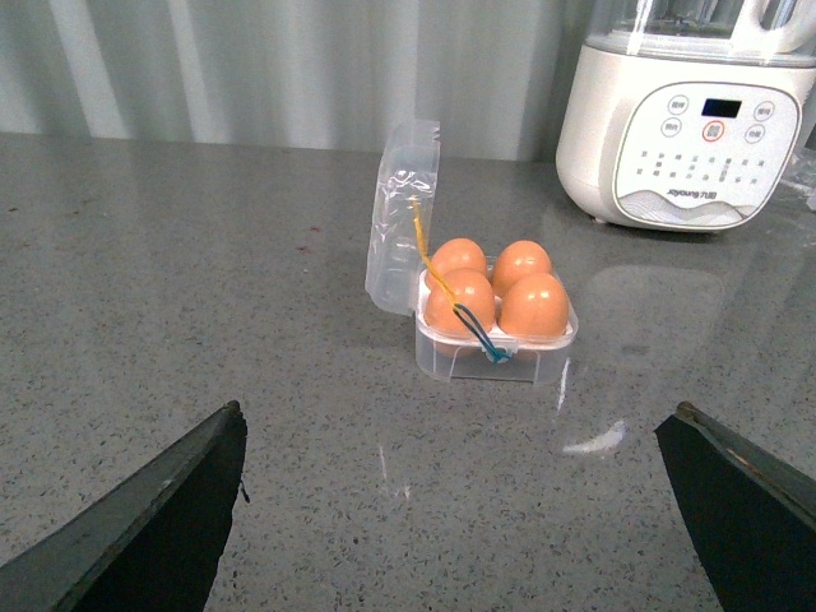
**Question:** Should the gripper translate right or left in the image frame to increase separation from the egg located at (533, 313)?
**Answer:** Left.

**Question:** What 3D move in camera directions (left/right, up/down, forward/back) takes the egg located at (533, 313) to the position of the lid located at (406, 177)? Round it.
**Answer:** Left by 3 inches, then up by 3 inches, then back by 2 inches.

